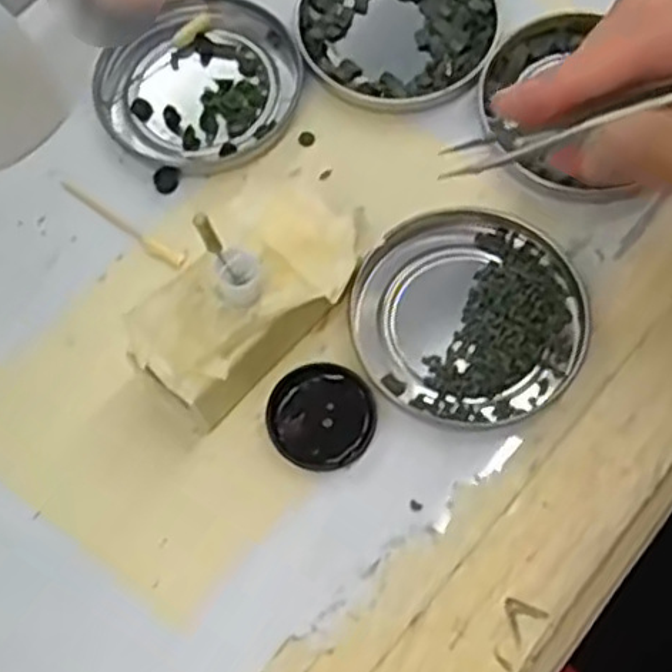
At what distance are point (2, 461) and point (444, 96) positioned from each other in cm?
20.8

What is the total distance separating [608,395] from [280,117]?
0.528 feet

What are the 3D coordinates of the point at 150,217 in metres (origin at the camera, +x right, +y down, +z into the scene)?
(-0.069, -0.044, 0.325)

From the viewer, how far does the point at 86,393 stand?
300 mm

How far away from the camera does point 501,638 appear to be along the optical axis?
10.55 inches

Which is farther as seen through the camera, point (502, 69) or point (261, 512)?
point (502, 69)

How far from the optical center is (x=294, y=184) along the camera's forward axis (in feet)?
0.959

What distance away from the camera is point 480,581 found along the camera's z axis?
0.275 m

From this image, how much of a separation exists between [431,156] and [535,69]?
60 mm

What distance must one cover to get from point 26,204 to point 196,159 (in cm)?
6.6

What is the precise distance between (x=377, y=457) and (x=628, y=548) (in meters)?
0.085

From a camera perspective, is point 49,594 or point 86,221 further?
point 86,221

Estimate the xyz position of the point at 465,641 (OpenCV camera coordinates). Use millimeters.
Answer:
(40, 94, 268)

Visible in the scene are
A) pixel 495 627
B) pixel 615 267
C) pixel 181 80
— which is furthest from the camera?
pixel 181 80

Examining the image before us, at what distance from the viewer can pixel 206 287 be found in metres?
0.278

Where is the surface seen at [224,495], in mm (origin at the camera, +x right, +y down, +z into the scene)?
(-37, 53, 287)

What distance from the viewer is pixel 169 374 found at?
26.5cm

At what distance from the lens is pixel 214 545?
0.282 metres

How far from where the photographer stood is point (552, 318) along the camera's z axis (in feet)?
0.986

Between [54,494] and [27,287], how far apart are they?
0.078 m

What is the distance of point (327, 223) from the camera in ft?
0.934

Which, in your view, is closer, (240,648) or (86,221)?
(240,648)

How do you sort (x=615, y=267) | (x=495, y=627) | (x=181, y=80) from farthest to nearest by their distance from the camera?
(x=181, y=80)
(x=615, y=267)
(x=495, y=627)
